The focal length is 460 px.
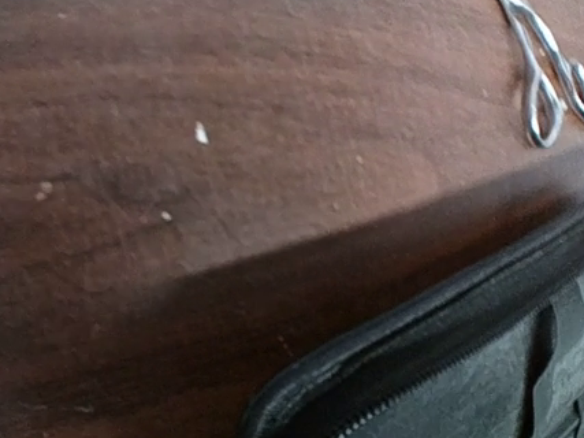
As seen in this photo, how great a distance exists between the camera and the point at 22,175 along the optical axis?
3.50 inches

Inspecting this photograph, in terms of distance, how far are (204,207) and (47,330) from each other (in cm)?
4.7

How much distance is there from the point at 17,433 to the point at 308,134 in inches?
4.11

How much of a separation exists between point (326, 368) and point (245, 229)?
0.126 ft

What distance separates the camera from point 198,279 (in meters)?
0.106

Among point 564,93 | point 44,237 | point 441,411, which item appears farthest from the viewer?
point 564,93

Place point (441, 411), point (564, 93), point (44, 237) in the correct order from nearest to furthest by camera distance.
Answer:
point (44, 237)
point (441, 411)
point (564, 93)

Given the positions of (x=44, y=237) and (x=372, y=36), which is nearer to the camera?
(x=44, y=237)

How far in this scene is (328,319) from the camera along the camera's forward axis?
0.121 metres

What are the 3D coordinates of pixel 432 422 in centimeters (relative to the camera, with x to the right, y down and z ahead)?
(4.2, 5.9, 12.1)

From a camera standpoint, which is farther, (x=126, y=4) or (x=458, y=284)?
(x=458, y=284)

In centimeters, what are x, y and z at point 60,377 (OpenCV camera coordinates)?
(-5.2, 3.5, 9.0)

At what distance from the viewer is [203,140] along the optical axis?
108mm

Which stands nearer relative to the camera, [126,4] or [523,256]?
[126,4]

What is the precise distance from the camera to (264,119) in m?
0.116

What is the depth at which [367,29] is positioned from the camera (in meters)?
0.133

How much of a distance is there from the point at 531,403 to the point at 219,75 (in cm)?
15.6

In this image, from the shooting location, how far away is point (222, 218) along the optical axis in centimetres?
10.9

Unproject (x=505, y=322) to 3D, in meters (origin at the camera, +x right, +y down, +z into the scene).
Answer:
(0.060, 0.028, 0.118)

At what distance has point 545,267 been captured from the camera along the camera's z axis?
0.445ft

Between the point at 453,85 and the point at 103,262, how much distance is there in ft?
0.405

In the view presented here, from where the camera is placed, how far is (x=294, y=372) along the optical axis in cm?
9.7

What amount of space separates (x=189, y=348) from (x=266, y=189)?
0.142 ft
